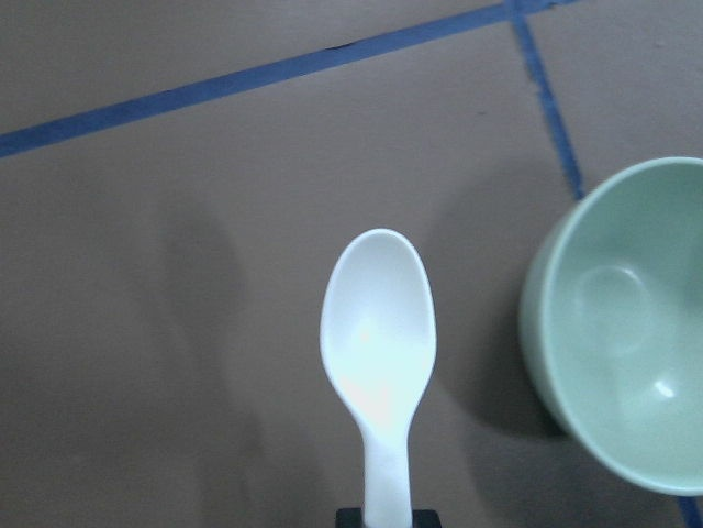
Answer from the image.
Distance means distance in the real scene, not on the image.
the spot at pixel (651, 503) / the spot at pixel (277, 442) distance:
197 mm
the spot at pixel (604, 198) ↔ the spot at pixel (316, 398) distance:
155 mm
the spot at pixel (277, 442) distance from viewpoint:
229 mm
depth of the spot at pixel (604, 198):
222 mm
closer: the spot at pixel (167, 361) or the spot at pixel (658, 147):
the spot at pixel (167, 361)
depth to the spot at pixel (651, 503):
263 mm
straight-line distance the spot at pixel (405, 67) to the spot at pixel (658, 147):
149 mm
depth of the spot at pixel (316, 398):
235 mm
